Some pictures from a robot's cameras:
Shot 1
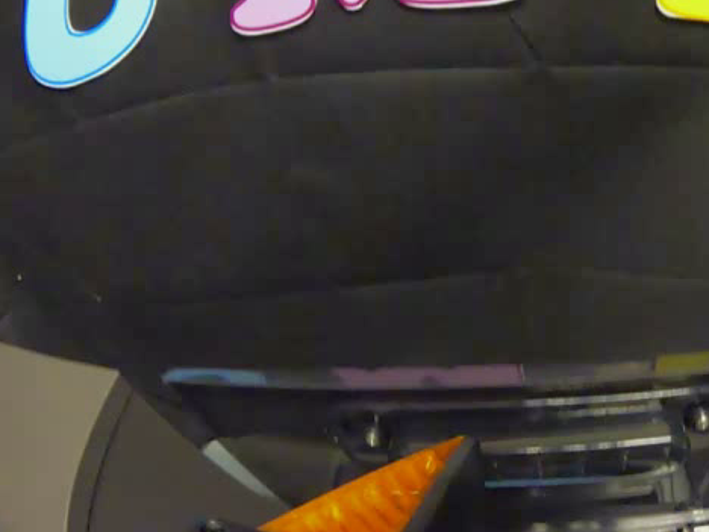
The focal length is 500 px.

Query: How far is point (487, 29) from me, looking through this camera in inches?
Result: 19.5 inches
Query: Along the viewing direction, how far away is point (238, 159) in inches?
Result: 26.2 inches
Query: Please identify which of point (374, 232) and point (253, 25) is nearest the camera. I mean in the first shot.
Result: Point (253, 25)
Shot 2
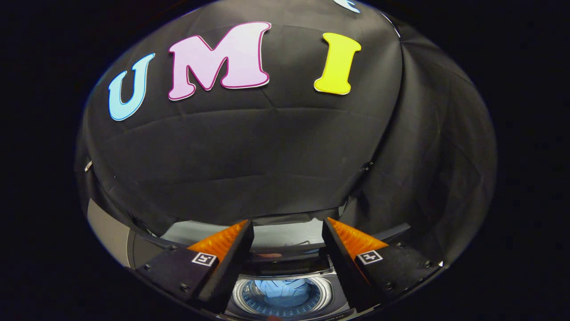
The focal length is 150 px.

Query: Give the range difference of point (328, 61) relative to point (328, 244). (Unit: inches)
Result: 9.9 inches
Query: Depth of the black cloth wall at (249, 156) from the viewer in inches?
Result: 22.2 inches
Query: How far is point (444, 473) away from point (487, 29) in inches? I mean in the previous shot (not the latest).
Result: 21.0 inches
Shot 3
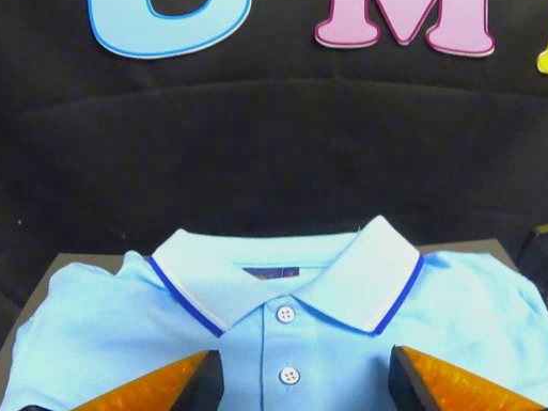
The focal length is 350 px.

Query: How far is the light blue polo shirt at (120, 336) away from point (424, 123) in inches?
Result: 26.5 inches
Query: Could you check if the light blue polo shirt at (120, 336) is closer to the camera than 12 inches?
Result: Yes
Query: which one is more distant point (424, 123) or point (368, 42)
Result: Point (424, 123)
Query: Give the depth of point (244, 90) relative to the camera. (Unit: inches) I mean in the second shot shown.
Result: 15.7 inches
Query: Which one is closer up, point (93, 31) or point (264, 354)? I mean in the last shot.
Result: Point (264, 354)
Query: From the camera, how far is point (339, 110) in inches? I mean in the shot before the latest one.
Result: 20.0 inches
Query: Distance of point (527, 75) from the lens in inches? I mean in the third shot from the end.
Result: 20.4 inches
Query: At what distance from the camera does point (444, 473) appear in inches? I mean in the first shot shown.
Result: 5.1 inches
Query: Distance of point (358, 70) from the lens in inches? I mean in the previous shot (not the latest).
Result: 15.5 inches
